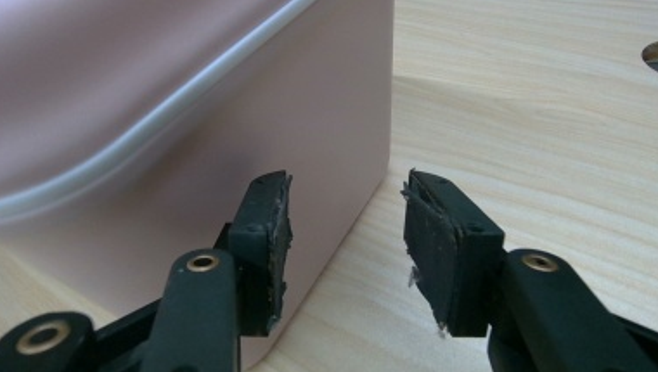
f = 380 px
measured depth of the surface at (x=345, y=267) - 18.7cm
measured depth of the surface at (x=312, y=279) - 17.9cm
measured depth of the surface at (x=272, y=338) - 16.4cm
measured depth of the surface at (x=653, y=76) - 24.6cm
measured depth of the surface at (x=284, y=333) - 16.9cm
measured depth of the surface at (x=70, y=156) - 6.5cm
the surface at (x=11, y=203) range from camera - 6.3cm
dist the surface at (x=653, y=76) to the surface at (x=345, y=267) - 23.5cm
